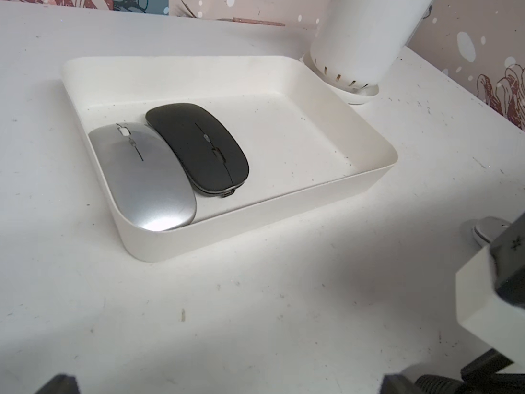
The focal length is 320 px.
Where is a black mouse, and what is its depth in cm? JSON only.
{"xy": [200, 140], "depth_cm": 27.5}
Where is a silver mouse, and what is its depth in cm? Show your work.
Position in the image: (143, 170)
Opposite edges: (110, 189), (179, 161)
Apparent span = sqrt((179 - 110)^2 + (189 - 161)^2) = 74 px
Real span ≈ 5.4 cm
Depth = focal length * real span / apparent span = 320 * 5.4 / 74 = 23.4 cm
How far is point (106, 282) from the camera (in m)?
0.20
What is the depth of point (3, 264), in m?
0.19
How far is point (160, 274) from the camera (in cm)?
21.3
